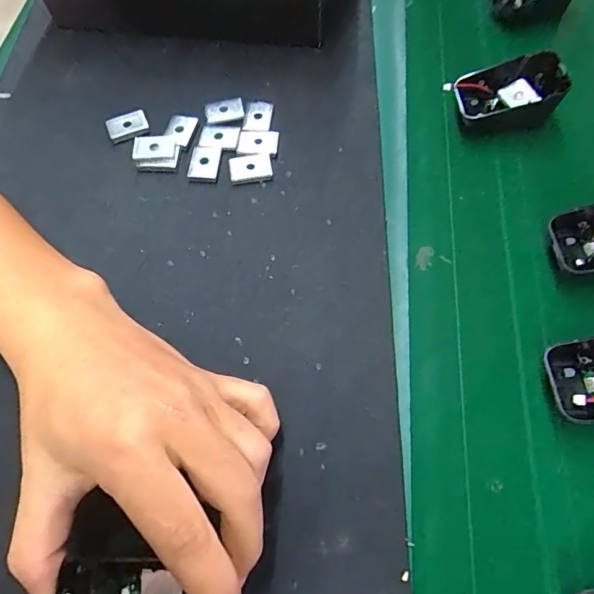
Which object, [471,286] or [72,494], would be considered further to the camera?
[471,286]

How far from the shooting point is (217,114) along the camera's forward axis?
329 millimetres

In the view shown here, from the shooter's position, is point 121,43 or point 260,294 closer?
point 260,294

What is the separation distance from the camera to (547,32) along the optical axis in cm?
41.1

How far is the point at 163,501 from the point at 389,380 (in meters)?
0.134

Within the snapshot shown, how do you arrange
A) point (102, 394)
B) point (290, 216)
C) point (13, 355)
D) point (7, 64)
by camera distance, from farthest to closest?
point (7, 64)
point (290, 216)
point (13, 355)
point (102, 394)

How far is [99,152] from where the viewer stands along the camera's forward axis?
330 mm

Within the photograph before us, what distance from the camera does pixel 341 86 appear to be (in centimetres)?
35.2

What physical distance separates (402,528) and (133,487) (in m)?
0.127

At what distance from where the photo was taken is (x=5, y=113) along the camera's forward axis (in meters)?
0.352

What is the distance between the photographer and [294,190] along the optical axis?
12.02 inches

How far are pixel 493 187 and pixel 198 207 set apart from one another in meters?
0.201

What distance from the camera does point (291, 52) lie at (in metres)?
0.376

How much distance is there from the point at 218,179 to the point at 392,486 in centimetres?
22.1

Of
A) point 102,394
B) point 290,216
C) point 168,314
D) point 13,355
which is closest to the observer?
point 102,394

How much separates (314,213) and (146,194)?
11.6 centimetres

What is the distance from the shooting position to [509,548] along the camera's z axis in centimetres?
22.2

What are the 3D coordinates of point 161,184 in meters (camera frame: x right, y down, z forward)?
(-0.094, -0.078, 0.310)

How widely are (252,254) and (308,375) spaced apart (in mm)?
86

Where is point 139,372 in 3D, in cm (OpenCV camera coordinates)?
(-6.8, 3.2, 19.2)

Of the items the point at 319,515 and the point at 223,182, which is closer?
the point at 319,515

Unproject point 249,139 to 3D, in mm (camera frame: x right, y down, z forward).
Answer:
(-33, -111, 315)

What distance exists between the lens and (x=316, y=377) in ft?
0.810
